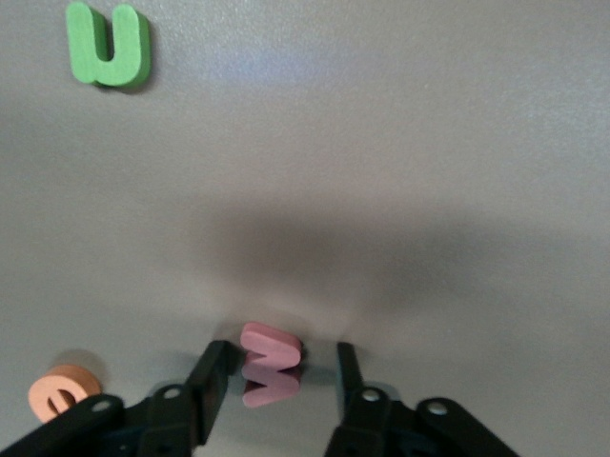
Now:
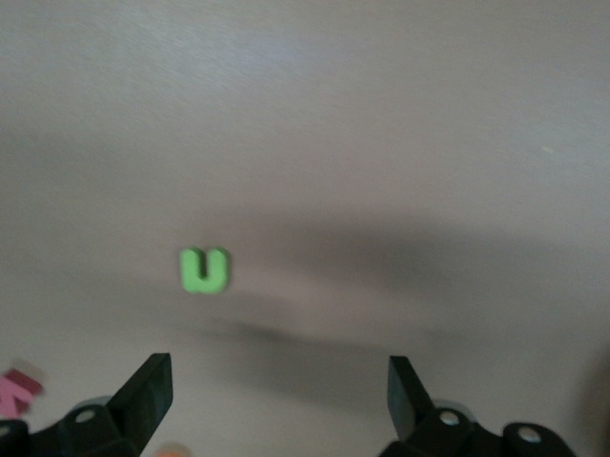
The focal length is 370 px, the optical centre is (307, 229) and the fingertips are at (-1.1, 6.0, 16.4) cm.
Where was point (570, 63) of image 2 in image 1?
out of view
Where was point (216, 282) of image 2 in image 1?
[126, 63]
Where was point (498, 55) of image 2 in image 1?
out of view
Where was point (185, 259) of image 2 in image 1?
[74, 20]
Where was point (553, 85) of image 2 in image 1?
out of view
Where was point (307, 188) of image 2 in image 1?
out of view
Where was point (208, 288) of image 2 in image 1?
[113, 73]
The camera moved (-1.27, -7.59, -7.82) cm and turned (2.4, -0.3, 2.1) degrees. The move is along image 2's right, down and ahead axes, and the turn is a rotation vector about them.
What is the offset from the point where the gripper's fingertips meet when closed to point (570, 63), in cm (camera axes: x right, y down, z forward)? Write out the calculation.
Match in image 1: out of view, so can't triangulate
Depth by eye ~ 18.5 cm
Right of the camera ~ 13.3 cm
Down from the camera ~ -8.5 cm
Offset = (right, down, depth) - fingertips = (13.3, -8.5, 18.5) - (-1.1, 6.0, 16.4) = (14.4, -14.5, 2.1) cm
Would the fingertips close on that exact spot? no
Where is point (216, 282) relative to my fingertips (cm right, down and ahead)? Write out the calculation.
Match in image 1: (126, 63)
Lens distortion: small
Without the rotation = (126, 63) rotated by (-2.4, 0.3, -2.1) degrees = (126, 88)
Disparity in y = 88 - 282 = -194 px
Pixels from centre = 88 - 229 = -141 px
Depth = (focal length * move down - pixels from centre * move ahead) / disparity = (370 * (-7.59) - (-141) * (-7.82)) / (-194) = (-2808.3 - 1102.62) / (-194) = -3910.92 / (-194) = 20.2 cm
Right of the camera = (x - centre x) * depth / focal length = (216 - 307) * 20.2 / 370 = -5.0 cm
Down from the camera = (y - centre y) * depth / focal length = (282 - 229) * 20.2 / 370 = 2.9 cm
Offset = (right, down, depth) - fingertips = (-5.0, 2.9, 20.2) - (-1.1, 6.0, 16.4) = (-3.9, -3.1, 3.8) cm
Would the fingertips close on that exact spot? no
